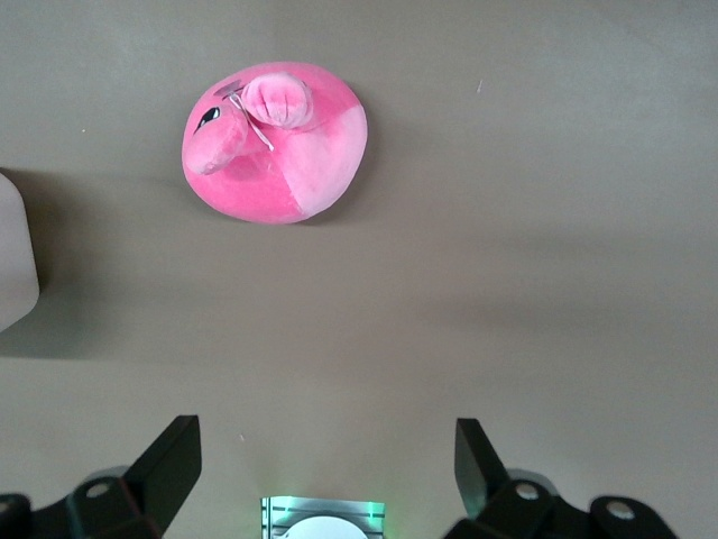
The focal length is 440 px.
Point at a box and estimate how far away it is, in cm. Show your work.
Location: (14, 258)
Opposite edges: (20, 192), (20, 319)
Apparent size = 319 - 192 = 127 px
Physical size ≈ 15.5 cm
Distance = focal length * physical size / apparent size = 440 * 15.5 / 127 = 53.7 cm
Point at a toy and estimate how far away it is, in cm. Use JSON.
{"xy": [275, 140], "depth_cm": 37.3}
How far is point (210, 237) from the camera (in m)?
0.544
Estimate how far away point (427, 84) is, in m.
0.485
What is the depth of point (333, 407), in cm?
62.2
